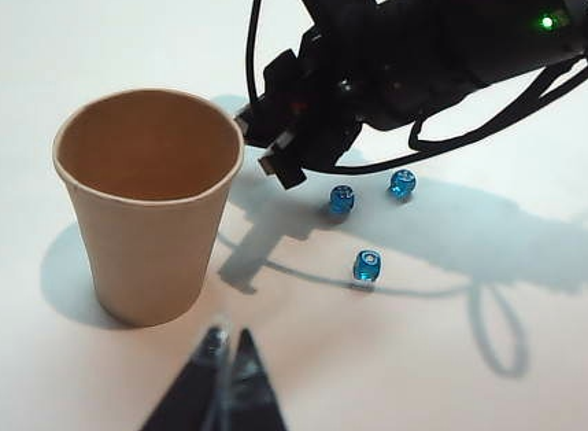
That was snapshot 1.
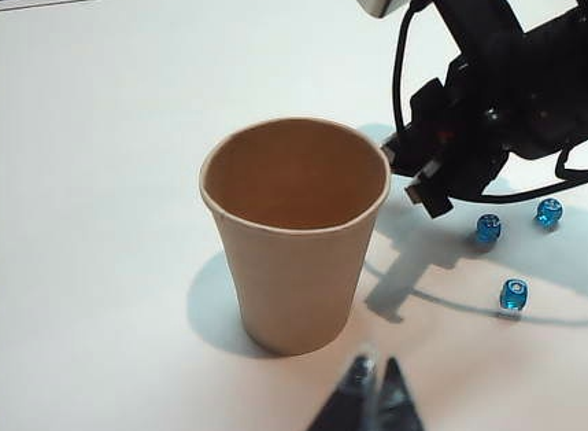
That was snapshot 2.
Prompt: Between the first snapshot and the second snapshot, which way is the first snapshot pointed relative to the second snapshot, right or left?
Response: Right

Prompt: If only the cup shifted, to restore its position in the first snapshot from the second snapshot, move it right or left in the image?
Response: Left

